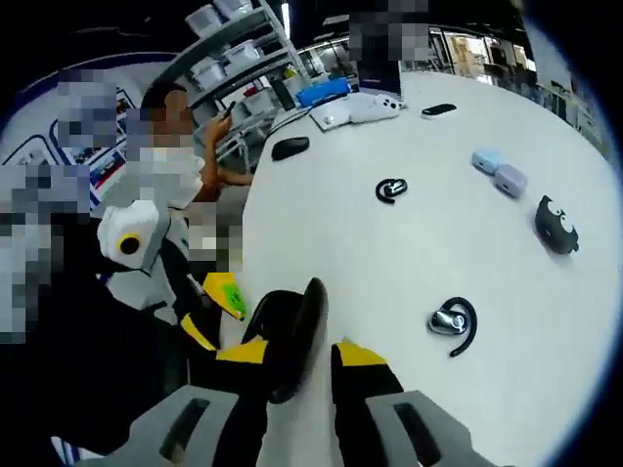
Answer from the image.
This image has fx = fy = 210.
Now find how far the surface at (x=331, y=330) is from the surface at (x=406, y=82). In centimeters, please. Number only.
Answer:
106.8
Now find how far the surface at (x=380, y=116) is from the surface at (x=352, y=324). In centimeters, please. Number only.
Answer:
46.8
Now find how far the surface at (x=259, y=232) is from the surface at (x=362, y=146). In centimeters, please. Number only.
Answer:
25.4
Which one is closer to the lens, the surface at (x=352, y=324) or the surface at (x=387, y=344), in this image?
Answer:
surface at (x=387, y=344)
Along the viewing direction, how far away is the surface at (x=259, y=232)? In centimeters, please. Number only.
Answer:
29.8
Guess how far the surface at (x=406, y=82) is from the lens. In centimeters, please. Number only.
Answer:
71.0
